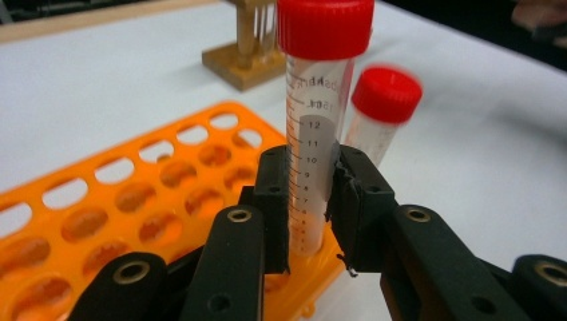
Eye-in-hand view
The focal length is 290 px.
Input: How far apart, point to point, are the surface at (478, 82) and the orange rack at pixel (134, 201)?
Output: approximately 40.8 cm
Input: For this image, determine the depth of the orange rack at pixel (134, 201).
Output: approximately 13.8 cm
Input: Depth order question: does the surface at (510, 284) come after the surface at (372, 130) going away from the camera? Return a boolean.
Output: false
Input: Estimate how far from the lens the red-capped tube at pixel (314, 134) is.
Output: approximately 7.8 cm
